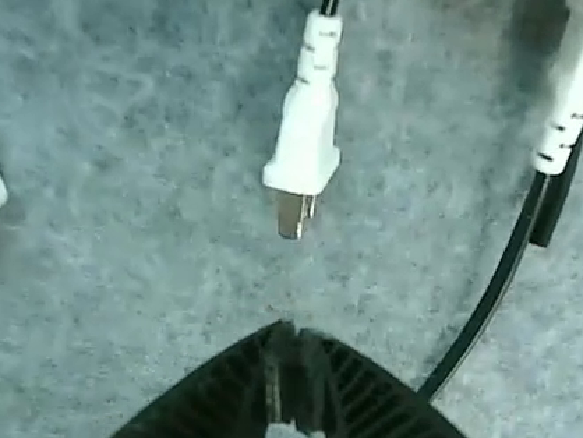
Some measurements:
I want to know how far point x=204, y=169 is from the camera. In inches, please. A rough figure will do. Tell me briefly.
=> That's 7 inches.
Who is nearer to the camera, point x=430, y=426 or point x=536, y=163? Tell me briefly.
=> Looks like point x=430, y=426.
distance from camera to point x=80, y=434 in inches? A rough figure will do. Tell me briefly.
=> The camera is 8 inches from point x=80, y=434.
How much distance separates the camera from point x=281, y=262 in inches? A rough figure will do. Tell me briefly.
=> About 7 inches from the camera.
